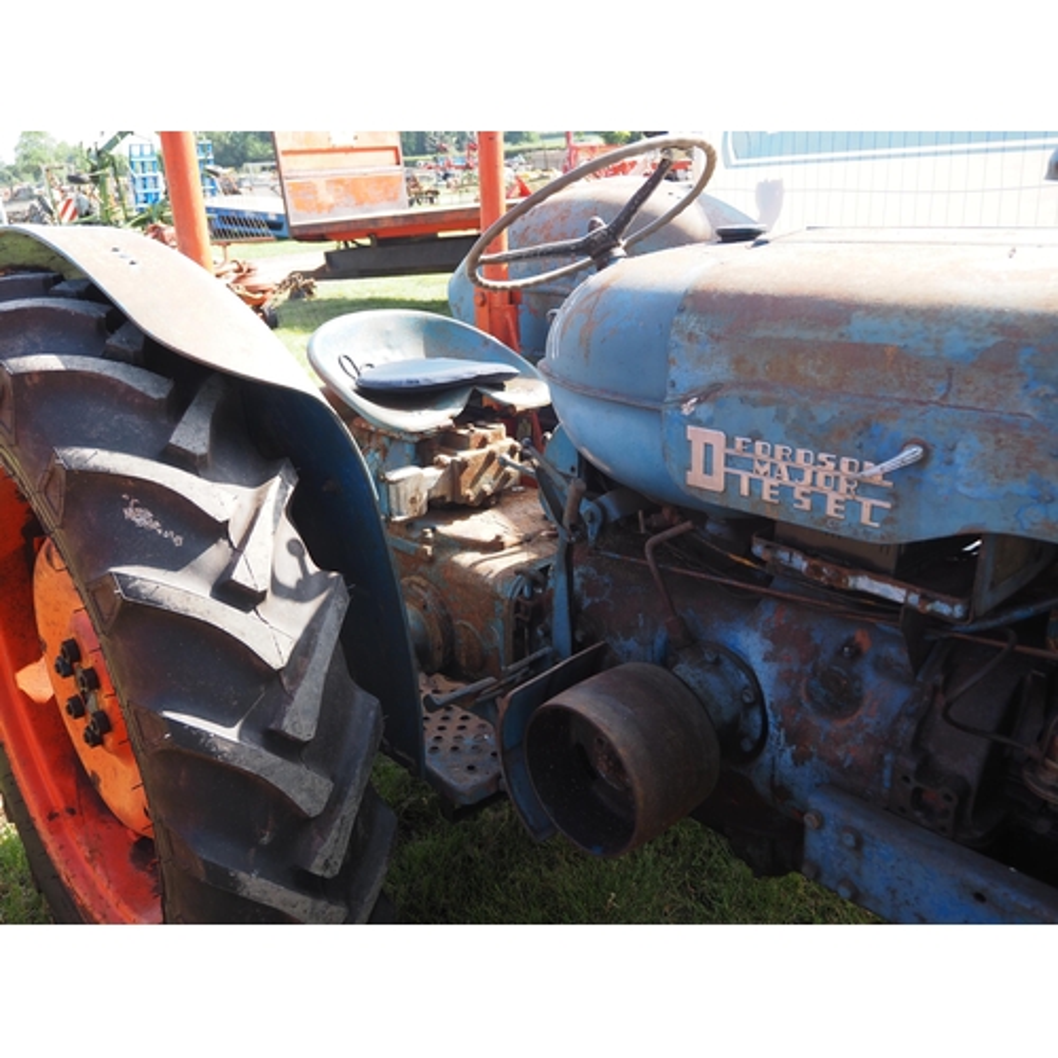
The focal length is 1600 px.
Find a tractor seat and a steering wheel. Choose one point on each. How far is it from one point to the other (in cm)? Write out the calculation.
Tractor seat: at (420, 369), depth ≈ 303.4 cm
Steering wheel: at (599, 231), depth ≈ 252.5 cm
Difference across the image ≈ 35.9 cm
Depth difference = 303.4 - 252.5 = 50.9 cm
Distance = √(difference across the image² + depth difference²) = √(35.9² + 50.9²) = 62.3 cm
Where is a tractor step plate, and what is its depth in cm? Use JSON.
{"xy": [462, 756], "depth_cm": 257.0}
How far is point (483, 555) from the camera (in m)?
2.814
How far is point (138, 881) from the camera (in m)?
2.446
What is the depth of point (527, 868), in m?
2.676
